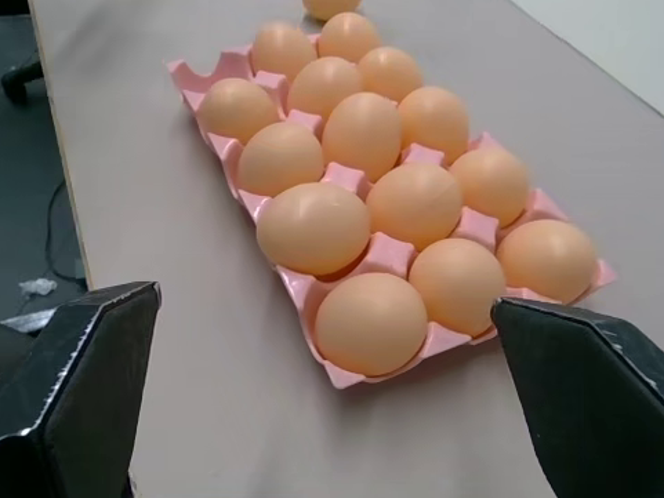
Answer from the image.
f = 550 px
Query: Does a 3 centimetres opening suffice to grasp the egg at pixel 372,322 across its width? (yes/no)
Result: no
